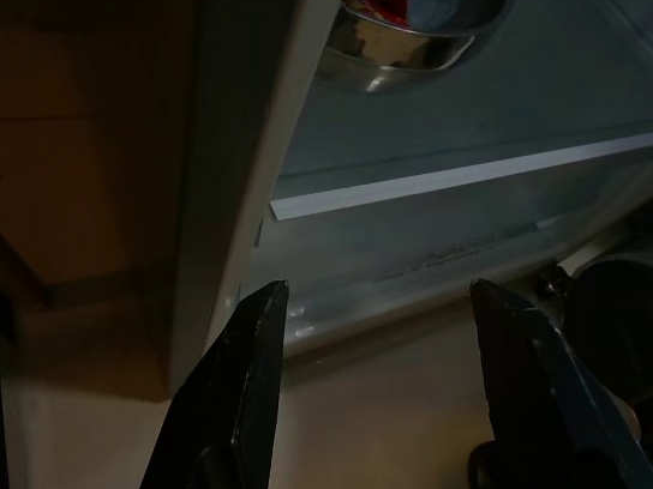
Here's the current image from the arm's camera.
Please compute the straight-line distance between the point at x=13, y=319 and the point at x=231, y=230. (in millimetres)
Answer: 433 millimetres
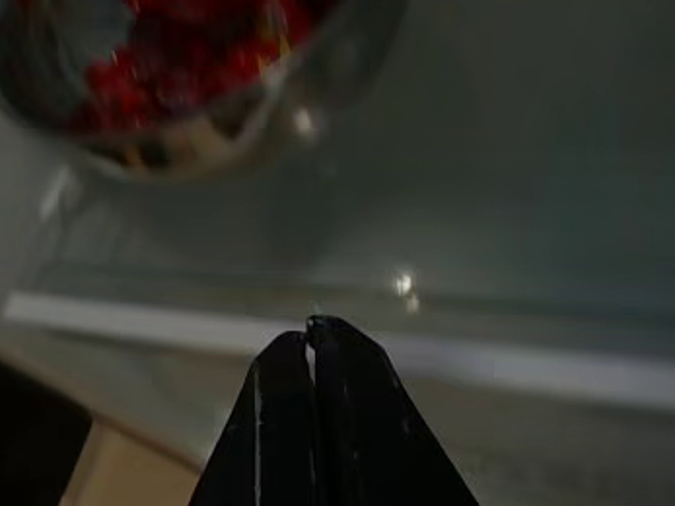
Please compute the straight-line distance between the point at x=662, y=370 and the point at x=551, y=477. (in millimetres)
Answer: 197 millimetres
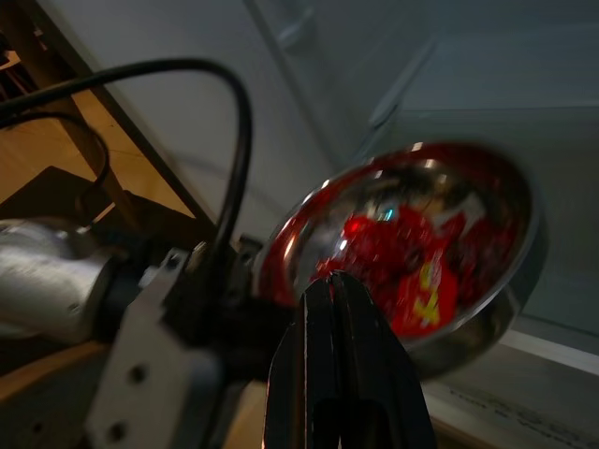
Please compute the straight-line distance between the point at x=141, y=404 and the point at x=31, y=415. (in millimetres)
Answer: 249 millimetres
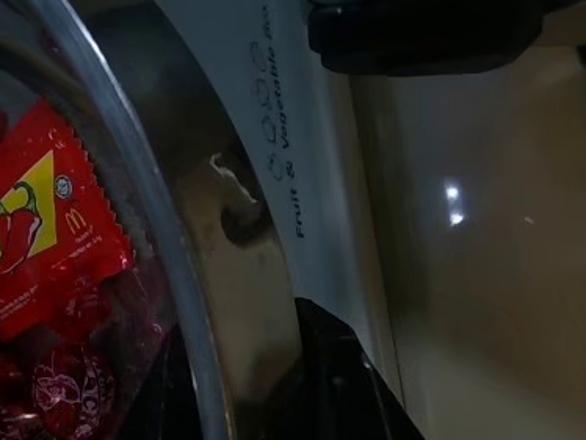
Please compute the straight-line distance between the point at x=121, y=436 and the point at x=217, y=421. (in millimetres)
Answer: 12 millimetres
